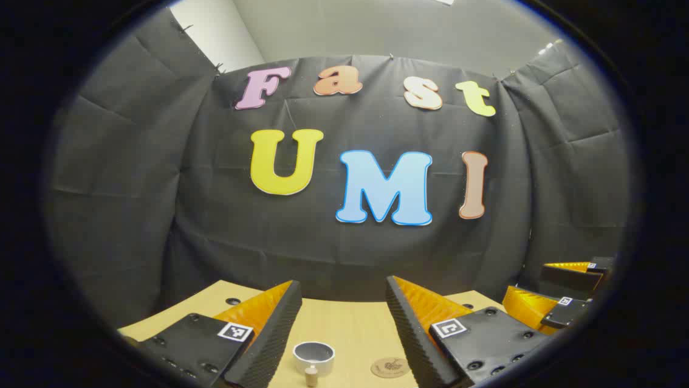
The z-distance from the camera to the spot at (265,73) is 73.4 centimeters.
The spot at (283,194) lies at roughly 69.4 centimeters from the camera.
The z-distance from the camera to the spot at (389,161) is 69.0 centimeters.
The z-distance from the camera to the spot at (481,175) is 63.0 centimeters.
